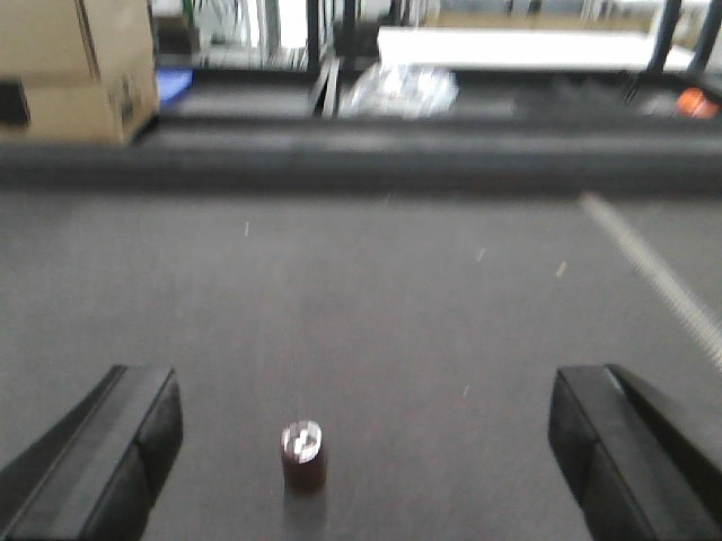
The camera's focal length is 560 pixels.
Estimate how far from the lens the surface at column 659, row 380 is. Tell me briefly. Looks like 53.2 cm.
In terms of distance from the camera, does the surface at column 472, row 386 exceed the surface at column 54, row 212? no
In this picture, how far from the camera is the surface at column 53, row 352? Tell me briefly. Estimated at 56.0 cm.
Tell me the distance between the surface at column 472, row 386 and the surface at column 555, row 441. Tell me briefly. About 41.3 cm, straight-line.
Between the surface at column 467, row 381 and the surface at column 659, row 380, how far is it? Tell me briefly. It comes to 18.1 cm.
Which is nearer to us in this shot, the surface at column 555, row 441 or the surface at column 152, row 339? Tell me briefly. The closer one is the surface at column 555, row 441.
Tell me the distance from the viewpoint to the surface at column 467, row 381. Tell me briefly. Maybe 52.8 cm.
